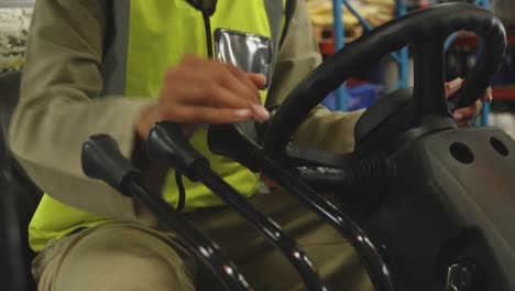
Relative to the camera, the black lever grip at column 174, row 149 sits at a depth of 1.1 m.
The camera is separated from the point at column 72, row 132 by 1.2 m.
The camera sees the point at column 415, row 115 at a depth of 1.2 m.
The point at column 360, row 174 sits 1.2 m from the camera.
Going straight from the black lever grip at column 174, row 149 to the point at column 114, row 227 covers 0.3 m.
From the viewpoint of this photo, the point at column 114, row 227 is 1.4 m away.
